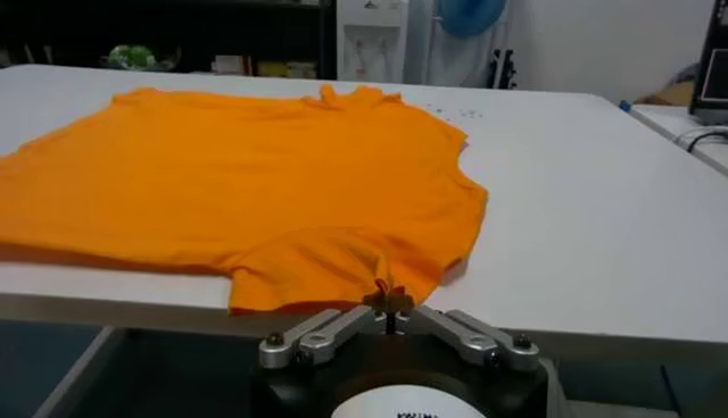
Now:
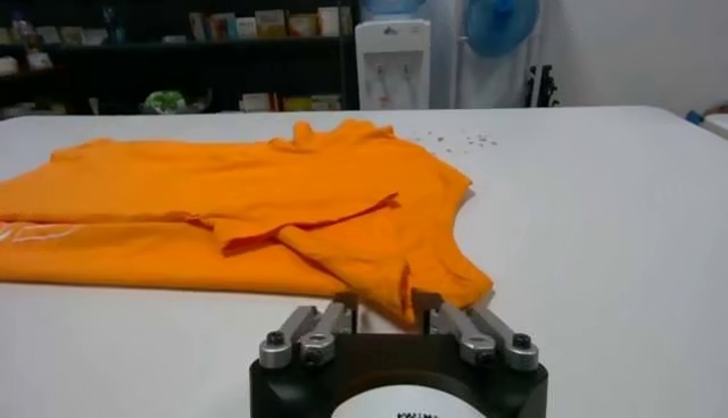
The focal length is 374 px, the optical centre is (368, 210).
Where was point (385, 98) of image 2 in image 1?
[361, 70]
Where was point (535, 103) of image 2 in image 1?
[497, 85]
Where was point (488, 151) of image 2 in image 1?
[476, 124]
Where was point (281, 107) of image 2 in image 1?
[255, 71]
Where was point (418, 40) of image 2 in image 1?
[396, 16]
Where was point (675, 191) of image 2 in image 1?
[607, 151]
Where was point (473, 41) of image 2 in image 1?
[446, 22]
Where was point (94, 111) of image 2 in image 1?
[51, 61]
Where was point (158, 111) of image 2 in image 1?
[125, 67]
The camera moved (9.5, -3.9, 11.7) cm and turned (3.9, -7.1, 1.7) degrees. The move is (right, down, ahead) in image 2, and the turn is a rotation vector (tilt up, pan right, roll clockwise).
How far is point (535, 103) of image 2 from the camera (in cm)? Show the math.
In image 1: (497, 85)
Lens distortion: small
With the camera's turn undone = (497, 85) rotated by (-3.9, 7.1, -1.7) degrees = (544, 103)
Parallax in x = 544 - 535 = 9 px, too small to triangulate
Depth: about 153.2 cm
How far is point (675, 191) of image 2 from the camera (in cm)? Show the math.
In image 1: (607, 151)
Lens distortion: small
With the camera's turn undone = (607, 151) rotated by (-3.9, 7.1, -1.7) degrees = (674, 164)
Parallax in y = 164 - 191 = -27 px
Pixels from centre = 164 - 210 = -46 px
Depth = (focal length * move down - pixels from centre * move ahead) / parallax = (374 * (-3.9) - (-46) * 11.7) / (-27) = (-1458.6 - (-538.2)) / (-27) = -920.4 / (-27) = 34.1 cm
